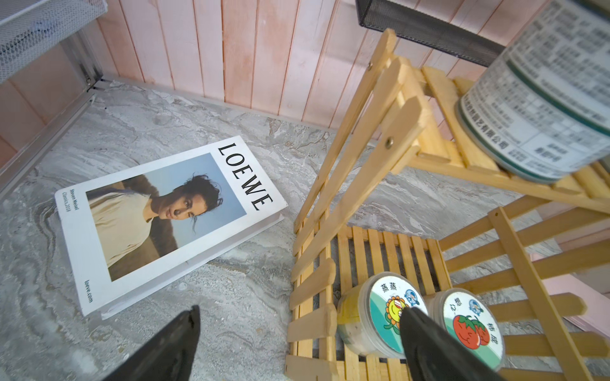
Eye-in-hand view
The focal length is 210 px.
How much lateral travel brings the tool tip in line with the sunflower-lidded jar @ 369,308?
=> The lateral offset of the sunflower-lidded jar @ 369,308 from the gripper fingertips is 7.5 cm right.
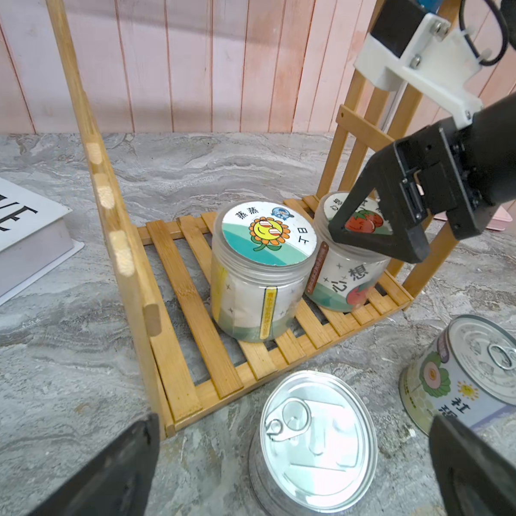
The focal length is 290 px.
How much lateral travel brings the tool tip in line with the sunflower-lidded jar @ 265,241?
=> The lateral offset of the sunflower-lidded jar @ 265,241 from the gripper fingertips is 2.1 cm left.
